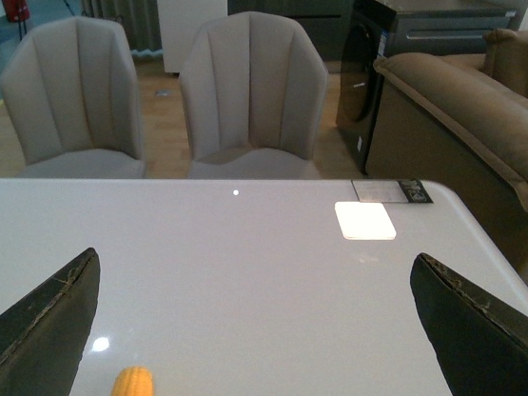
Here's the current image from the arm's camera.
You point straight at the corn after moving 0.097 m left and 0.292 m down.
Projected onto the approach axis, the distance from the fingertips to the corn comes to 0.142 m.
